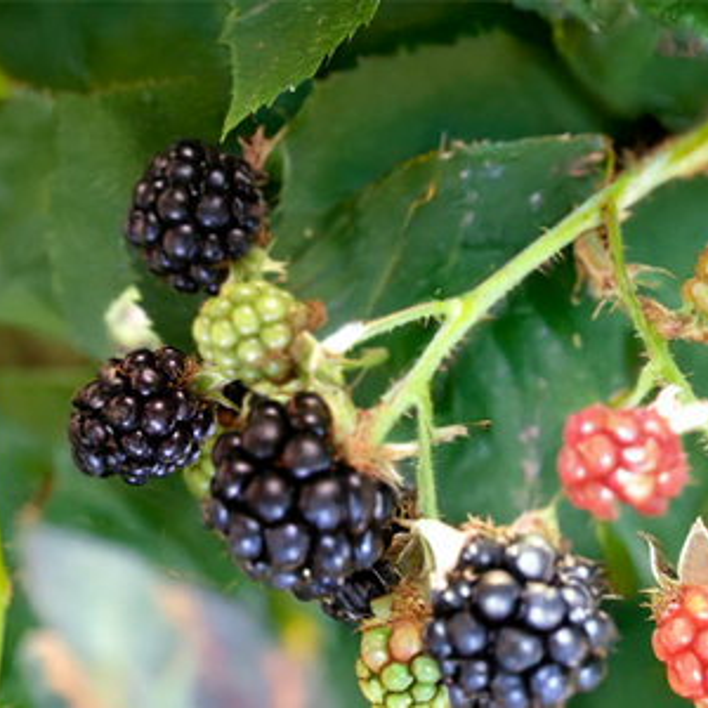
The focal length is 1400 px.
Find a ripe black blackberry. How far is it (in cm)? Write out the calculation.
Pixel: (296, 501)
Endpoints: (246, 421), (343, 581)
Apparent size = √((343 - 246)² + (581 - 421)²) = 187 px
Actual size ≈ 2.0 cm
Distance from the camera = focal length × actual size / apparent size = 1400 × 2.0 / 187 = 15.0 cm
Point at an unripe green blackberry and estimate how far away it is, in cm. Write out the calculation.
Pixel: (251, 331)
Endpoints: (197, 341), (307, 322)
Apparent size = √((307 - 197)² + (341 - 322)²) = 112 px
Actual size ≈ 1.3 cm
Distance from the camera = focal length × actual size / apparent size = 1400 × 1.3 / 112 = 16.2 cm
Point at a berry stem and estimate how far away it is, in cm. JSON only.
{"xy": [567, 234], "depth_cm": 17.6}
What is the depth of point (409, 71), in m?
0.21
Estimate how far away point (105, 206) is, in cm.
22.0
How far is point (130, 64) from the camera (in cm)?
22.3
